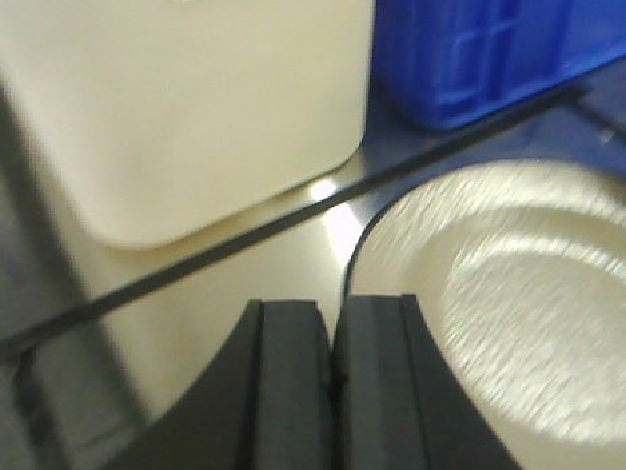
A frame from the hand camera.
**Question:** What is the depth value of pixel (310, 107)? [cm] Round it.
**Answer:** Roughly 43 centimeters from the viewpoint.

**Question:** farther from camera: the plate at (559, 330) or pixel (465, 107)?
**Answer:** Pixel (465, 107), I'd say.

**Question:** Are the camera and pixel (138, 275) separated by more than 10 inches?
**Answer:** Yes

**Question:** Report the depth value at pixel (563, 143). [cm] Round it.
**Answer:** I'd say 52 centimeters.

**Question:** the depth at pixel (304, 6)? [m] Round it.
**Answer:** That's 0.36 meters.

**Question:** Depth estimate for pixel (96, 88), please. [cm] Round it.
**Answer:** 34 centimeters from the camera.

